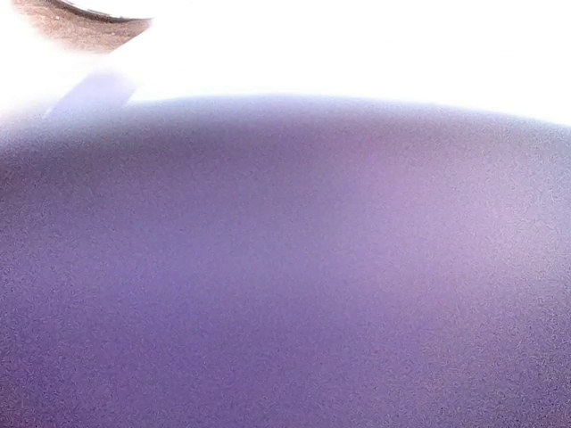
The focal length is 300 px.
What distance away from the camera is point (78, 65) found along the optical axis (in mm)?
148

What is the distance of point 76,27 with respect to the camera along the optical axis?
14.9 cm

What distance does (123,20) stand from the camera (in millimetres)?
189

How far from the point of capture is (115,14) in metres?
0.177

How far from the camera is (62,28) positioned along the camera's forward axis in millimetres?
140

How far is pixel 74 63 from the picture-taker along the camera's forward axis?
0.477ft

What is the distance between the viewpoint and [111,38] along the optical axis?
176 mm

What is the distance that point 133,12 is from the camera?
0.192 m
